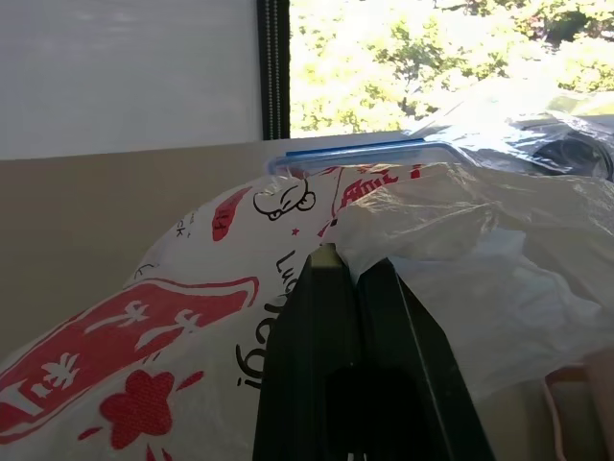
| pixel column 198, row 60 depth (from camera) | 65.0 centimetres |
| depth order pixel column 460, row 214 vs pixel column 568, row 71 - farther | pixel column 568, row 71 |
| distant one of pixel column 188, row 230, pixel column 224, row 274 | pixel column 188, row 230 |
